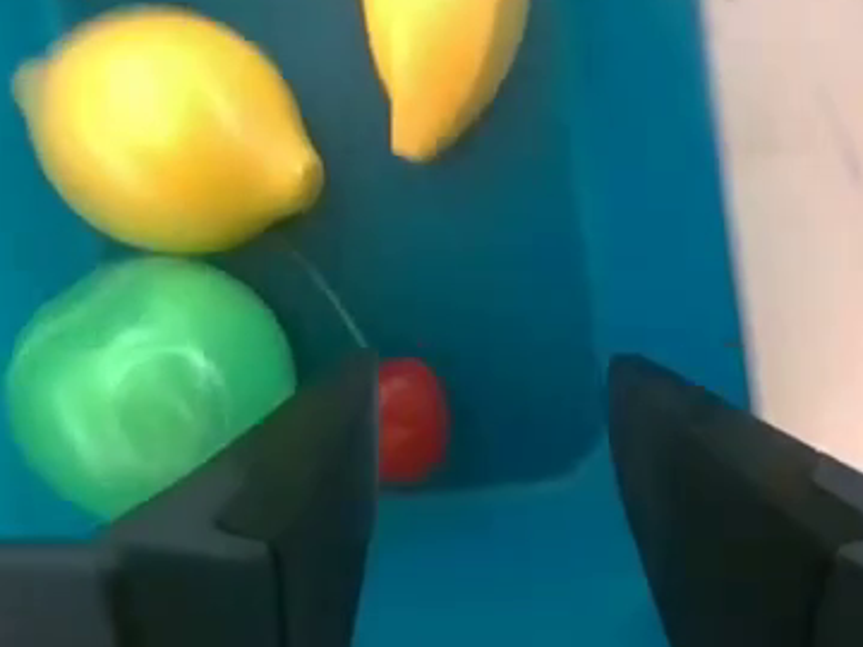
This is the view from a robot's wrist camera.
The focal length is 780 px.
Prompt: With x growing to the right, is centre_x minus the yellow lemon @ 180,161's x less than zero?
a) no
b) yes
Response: a

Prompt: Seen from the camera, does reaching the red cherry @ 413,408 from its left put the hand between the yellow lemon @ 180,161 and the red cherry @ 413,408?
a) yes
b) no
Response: a

